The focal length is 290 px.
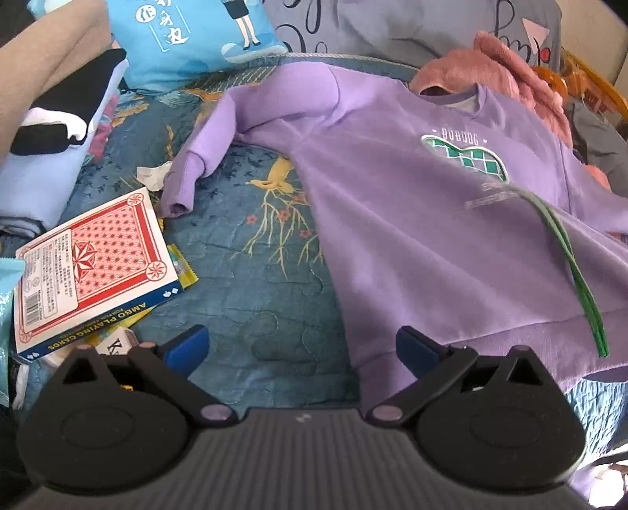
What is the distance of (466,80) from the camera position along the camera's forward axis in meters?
0.387

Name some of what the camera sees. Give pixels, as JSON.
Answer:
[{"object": "thin green strip", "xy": [584, 294]}]

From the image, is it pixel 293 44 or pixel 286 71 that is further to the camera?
pixel 293 44

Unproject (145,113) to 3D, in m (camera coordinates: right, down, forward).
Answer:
(-0.255, -0.231, 0.378)

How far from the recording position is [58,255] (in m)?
0.204

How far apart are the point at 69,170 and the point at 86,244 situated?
0.117 meters

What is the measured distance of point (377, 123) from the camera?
1.151ft

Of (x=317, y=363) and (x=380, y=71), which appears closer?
(x=317, y=363)

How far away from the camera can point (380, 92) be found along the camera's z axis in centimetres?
38.9

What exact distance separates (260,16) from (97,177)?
42.5 cm

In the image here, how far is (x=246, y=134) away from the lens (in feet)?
1.092

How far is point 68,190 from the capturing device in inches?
9.69

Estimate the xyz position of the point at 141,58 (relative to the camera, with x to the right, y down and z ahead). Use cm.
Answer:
(-27.6, -34.0, 35.3)

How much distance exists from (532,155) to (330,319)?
1.384 ft

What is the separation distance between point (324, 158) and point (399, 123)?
0.141 meters

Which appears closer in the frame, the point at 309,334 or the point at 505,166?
the point at 309,334

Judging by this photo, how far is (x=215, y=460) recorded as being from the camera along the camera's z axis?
0.045 metres

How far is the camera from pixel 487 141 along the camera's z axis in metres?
0.347
